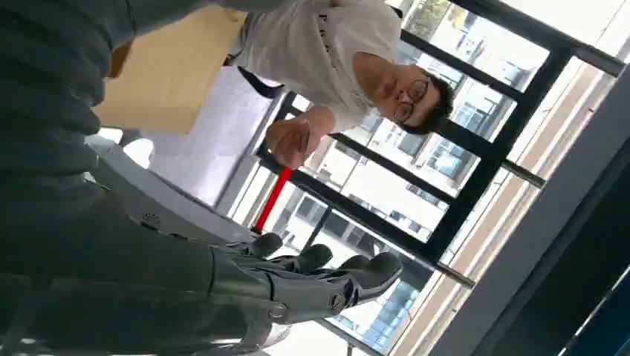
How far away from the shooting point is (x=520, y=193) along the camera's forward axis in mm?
3669

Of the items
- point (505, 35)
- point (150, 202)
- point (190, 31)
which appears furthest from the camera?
point (505, 35)

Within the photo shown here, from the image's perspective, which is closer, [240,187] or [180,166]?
[180,166]

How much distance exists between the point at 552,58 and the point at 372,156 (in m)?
2.175

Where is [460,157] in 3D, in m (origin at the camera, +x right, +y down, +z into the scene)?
(1.680, -0.266, 3.700)

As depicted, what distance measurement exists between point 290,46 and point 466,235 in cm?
351.3

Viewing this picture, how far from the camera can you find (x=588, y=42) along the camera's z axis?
3.347m

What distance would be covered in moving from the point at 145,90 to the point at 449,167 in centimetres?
365.8

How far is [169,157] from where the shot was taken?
2301mm

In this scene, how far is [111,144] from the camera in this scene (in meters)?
1.614

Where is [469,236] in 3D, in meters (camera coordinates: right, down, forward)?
(1.831, 0.665, 3.812)

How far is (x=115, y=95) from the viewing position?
21.04 inches

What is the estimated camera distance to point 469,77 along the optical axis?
3.596 meters

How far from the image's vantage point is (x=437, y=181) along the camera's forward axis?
3767 millimetres

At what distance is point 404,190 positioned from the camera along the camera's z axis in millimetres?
3840

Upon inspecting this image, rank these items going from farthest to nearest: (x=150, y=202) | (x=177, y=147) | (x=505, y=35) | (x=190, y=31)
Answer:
(x=505, y=35), (x=177, y=147), (x=150, y=202), (x=190, y=31)

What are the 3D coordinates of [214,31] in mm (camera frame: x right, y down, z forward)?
(-217, -321, 687)

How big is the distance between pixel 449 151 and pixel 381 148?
781mm

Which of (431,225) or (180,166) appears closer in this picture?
(180,166)

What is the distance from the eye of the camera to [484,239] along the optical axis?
378.8 centimetres

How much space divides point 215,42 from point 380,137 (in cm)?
330.3

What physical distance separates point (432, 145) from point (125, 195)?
3.245 metres

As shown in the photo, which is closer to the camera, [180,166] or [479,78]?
[180,166]
